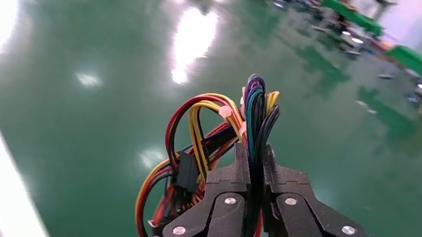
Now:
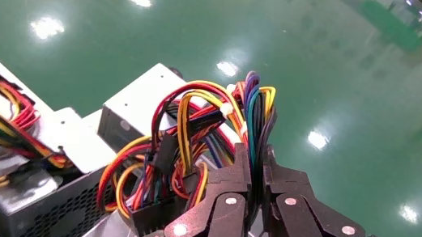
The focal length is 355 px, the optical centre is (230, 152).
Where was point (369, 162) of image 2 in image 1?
out of view
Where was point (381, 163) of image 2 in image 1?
out of view
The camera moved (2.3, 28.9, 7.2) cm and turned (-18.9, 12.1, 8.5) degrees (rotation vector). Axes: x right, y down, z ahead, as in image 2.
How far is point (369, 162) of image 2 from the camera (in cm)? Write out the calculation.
Same point in image 1: out of view, so can't triangulate
Depth by eye ≈ 219.7 cm
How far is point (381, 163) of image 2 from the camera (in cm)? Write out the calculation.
Same point in image 1: out of view, so can't triangulate
Depth by eye ≈ 225.4 cm
